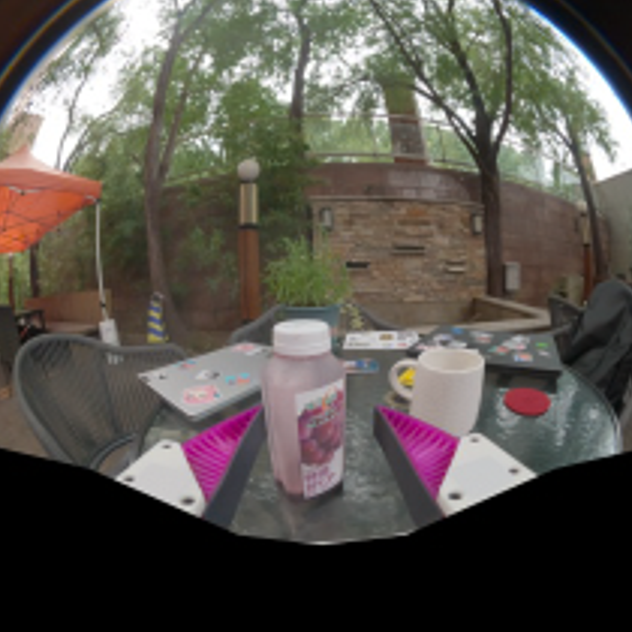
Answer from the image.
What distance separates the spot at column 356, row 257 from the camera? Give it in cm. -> 333.1
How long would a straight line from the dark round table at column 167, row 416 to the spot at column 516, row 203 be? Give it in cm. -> 491.4
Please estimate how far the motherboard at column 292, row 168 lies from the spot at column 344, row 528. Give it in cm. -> Not in this picture.
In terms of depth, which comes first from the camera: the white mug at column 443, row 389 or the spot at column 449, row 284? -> white mug at column 443, row 389
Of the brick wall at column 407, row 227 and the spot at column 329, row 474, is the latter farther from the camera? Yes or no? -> No.
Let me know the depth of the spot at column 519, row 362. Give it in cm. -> 39.3
